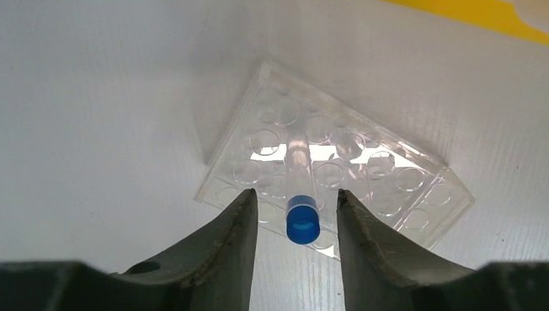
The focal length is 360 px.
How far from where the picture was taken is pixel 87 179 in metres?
0.233

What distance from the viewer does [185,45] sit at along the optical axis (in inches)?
7.56

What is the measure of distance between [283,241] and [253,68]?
121 millimetres

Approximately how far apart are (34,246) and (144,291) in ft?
0.877

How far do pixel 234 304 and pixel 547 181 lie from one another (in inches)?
8.87

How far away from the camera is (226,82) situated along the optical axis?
19.9cm

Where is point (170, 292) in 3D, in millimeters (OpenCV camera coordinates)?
(-14, 18, 50)

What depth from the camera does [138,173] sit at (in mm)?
229

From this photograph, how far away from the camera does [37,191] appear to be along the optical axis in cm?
23.9

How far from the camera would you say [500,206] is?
0.750 feet

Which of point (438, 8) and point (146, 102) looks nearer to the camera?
point (438, 8)

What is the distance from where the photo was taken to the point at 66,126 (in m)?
0.217

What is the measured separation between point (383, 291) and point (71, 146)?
0.707 ft

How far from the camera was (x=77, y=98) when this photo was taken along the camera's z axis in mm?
209

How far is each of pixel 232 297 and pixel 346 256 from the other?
3.7cm

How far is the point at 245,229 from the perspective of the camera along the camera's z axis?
110 mm

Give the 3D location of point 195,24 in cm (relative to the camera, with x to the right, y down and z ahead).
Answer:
(-4.0, -6.7, 18.7)

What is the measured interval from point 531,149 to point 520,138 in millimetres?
11

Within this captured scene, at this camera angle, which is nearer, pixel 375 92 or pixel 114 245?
pixel 375 92

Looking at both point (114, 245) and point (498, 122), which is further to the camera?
point (114, 245)

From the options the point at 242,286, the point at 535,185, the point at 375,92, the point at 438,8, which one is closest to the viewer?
the point at 242,286

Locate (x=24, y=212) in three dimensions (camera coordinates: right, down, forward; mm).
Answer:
(-163, 37, 248)

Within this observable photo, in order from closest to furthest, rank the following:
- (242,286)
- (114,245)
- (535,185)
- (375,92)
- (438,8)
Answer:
(242,286) < (438,8) < (375,92) < (535,185) < (114,245)
